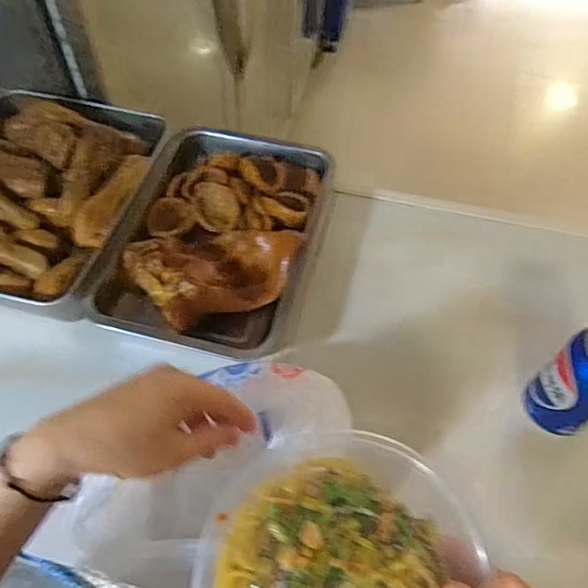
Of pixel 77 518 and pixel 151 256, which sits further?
pixel 151 256

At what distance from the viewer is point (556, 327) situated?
54.0cm

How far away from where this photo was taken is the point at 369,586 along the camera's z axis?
22.3 cm

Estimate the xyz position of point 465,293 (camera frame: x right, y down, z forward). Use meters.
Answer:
(0.186, 0.004, 0.567)

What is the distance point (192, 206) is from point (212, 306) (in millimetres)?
156

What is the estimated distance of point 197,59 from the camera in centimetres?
115.2

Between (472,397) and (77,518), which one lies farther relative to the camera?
(472,397)

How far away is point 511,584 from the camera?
0.761 ft

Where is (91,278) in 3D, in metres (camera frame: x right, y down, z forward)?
(-0.210, -0.013, 0.519)

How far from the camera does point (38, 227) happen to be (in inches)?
22.57

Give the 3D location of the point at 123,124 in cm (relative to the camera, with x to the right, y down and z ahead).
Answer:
(-21.4, -20.5, 65.6)

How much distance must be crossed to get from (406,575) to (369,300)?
35.2 centimetres

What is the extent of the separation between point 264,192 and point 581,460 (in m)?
0.439

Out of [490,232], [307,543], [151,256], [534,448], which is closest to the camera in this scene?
[307,543]

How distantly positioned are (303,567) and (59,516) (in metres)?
0.244

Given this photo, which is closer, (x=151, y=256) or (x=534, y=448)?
(x=534, y=448)

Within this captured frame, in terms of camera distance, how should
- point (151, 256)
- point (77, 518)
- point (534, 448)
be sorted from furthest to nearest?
point (151, 256), point (534, 448), point (77, 518)

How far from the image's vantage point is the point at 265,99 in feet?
5.365

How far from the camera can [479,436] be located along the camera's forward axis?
1.561ft

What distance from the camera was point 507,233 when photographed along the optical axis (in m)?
0.593

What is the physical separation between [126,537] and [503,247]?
0.487 m

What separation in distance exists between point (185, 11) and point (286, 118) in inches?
28.20

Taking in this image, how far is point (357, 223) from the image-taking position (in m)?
0.642
